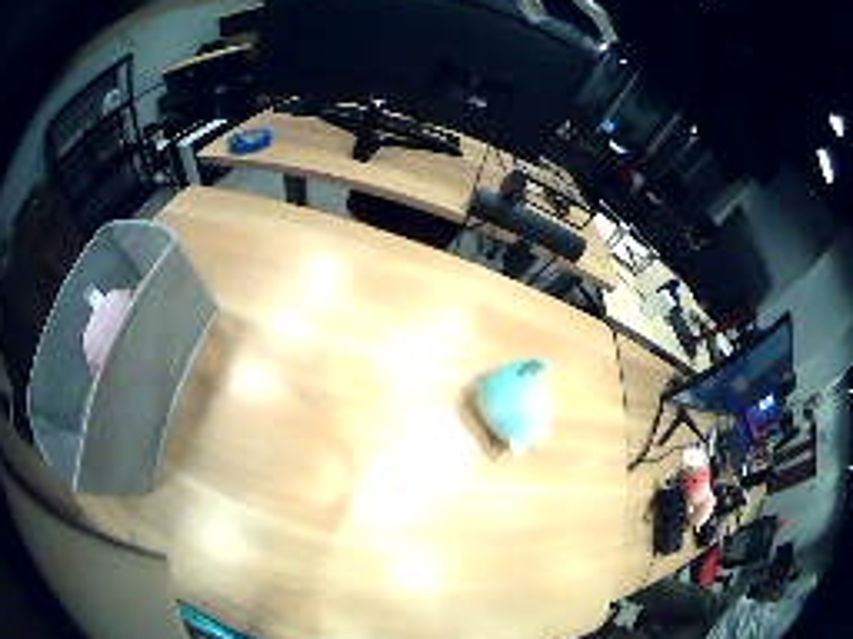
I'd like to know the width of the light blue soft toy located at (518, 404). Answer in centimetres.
10.3 cm
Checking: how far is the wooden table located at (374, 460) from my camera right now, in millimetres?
307 mm
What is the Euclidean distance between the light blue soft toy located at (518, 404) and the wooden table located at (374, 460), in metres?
0.206 m
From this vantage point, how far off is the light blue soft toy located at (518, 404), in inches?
12.3 in
